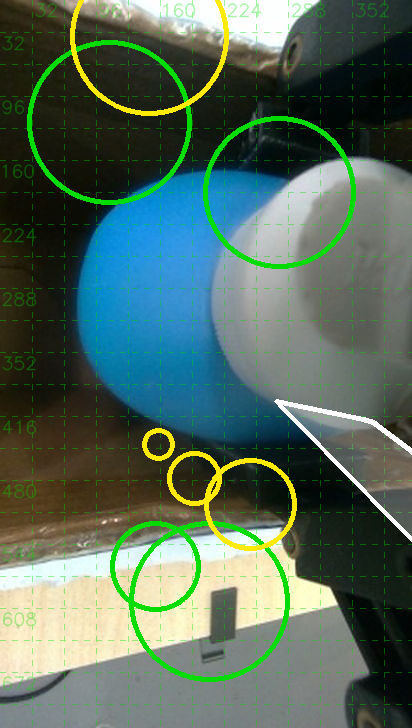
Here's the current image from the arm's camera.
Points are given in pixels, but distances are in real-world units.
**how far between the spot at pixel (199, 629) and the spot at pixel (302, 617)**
around 92.1 cm

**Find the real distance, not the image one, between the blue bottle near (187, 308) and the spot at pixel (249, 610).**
around 30.2 cm

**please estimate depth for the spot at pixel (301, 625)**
around 101.2 cm

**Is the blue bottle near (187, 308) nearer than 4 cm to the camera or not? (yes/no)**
no

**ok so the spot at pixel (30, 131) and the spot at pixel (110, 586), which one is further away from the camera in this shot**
the spot at pixel (110, 586)

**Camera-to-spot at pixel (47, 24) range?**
around 6.5 cm

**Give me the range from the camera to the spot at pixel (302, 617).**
around 101.0 cm

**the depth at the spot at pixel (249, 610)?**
around 29.1 cm

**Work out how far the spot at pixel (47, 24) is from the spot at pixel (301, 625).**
around 125.8 cm

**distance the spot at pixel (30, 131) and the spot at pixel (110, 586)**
around 26.4 cm

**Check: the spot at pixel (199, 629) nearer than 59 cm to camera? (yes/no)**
yes

